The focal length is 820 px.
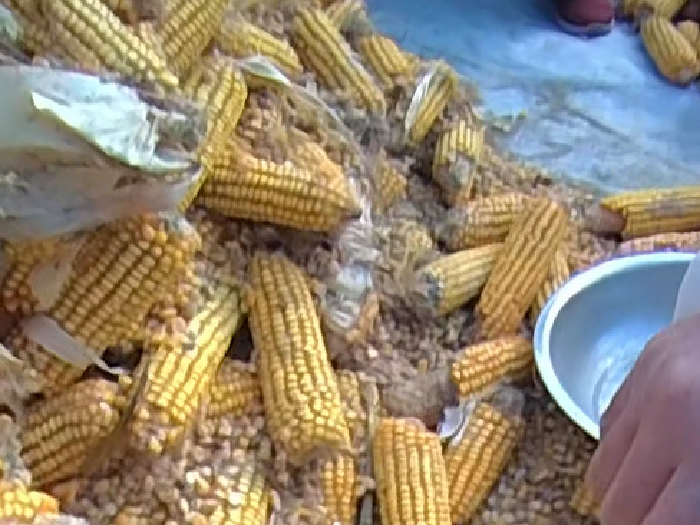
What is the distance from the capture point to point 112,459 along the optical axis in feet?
1.772

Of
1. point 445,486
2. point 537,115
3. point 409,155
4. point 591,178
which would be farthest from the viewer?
point 537,115

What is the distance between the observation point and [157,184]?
0.456 metres

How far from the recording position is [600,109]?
3.908 ft

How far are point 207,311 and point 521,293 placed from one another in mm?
327

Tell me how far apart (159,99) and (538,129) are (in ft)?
2.588

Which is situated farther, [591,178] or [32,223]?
[591,178]

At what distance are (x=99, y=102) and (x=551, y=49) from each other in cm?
103.4

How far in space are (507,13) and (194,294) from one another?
1.077 metres

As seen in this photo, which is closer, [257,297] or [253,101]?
[257,297]

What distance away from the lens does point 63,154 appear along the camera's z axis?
1.425 feet

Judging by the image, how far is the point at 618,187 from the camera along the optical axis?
102.8cm

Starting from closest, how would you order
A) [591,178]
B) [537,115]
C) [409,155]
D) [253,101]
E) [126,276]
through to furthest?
1. [126,276]
2. [253,101]
3. [409,155]
4. [591,178]
5. [537,115]

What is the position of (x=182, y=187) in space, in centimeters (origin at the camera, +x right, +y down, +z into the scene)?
(-9.4, -4.2, 46.8)

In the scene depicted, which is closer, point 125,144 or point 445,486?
point 125,144

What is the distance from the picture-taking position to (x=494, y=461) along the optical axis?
65.4cm

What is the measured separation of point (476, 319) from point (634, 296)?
0.506 feet

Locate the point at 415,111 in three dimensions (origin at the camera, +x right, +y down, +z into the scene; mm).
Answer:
(71, -164, 884)

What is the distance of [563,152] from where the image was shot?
1.113m

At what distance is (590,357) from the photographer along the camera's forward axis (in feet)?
2.459

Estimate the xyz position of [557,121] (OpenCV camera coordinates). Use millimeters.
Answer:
(299, -204, 1169)

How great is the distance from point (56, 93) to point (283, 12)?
1.520ft

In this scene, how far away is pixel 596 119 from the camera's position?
1.170 meters
